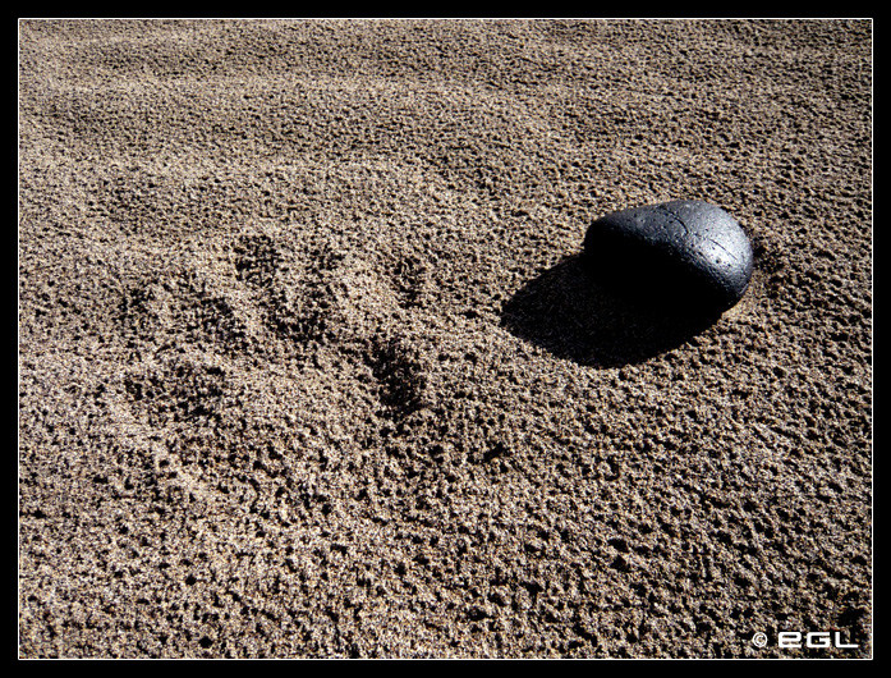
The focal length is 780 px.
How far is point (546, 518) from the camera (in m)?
0.26
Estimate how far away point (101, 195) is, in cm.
37.0
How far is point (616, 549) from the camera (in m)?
0.26
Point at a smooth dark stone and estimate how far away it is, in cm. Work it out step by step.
Position in the image: (671, 255)
Endpoints: (584, 243), (752, 266)
Span in pixels = sqrt((752 - 584)**2 + (266 - 243)**2) = 170 px
Real span ~ 6.5 cm
Depth = focal length * real span / span in pixels = 780 * 6.5 / 170 = 29.8 cm
